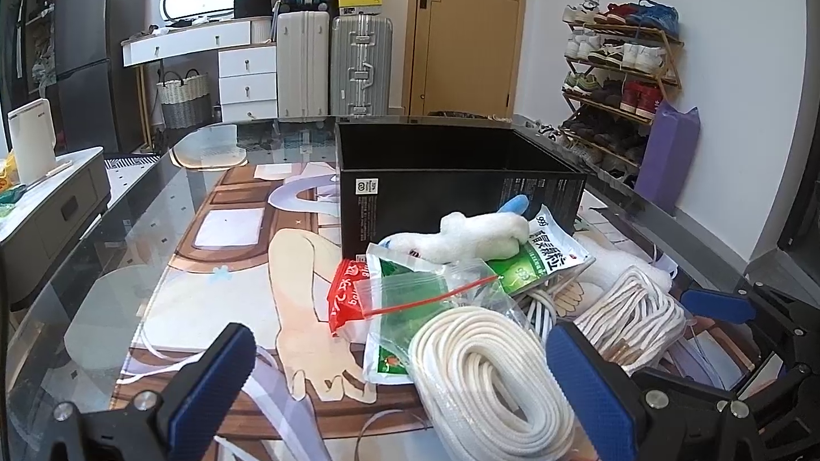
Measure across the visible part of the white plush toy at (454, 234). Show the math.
Real span ≈ 2.7 cm
Opposite edges: (453, 212), (457, 260)
Span in the image = sqrt((457 - 453)^2 + (260 - 212)^2) = 48 px
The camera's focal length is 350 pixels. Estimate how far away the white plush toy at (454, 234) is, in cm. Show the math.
Distance from the camera = focal length * real span / span in the image = 350 * 2.7 / 48 = 19.7 cm
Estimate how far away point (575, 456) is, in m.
0.119
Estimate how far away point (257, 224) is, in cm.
27.7
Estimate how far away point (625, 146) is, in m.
1.423
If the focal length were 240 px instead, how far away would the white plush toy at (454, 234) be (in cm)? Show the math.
Distance from the camera = focal length * real span / span in the image = 240 * 2.7 / 48 = 13.5 cm
